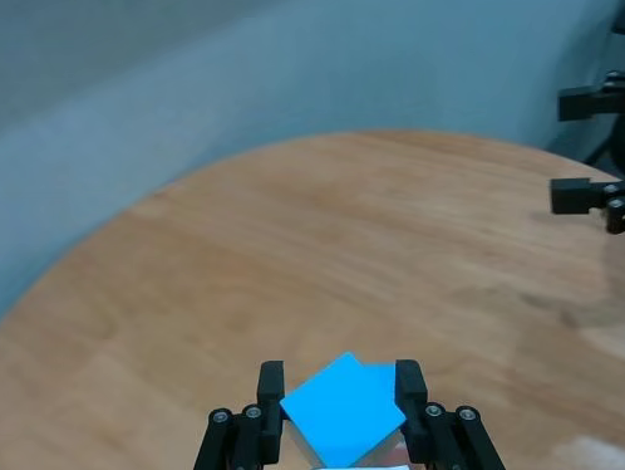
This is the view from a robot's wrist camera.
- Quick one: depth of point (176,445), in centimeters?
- In this image, the depth of point (176,445) is roughly 30.6 centimeters.
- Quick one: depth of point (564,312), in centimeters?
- In this image, the depth of point (564,312) is roughly 33.5 centimeters.
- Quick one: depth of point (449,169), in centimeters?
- In this image, the depth of point (449,169) is roughly 45.7 centimeters.
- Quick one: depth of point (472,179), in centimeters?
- In this image, the depth of point (472,179) is roughly 44.3 centimeters.
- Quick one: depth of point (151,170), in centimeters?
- In this image, the depth of point (151,170) is roughly 48.7 centimeters.
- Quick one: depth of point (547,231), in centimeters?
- In this image, the depth of point (547,231) is roughly 38.7 centimeters.
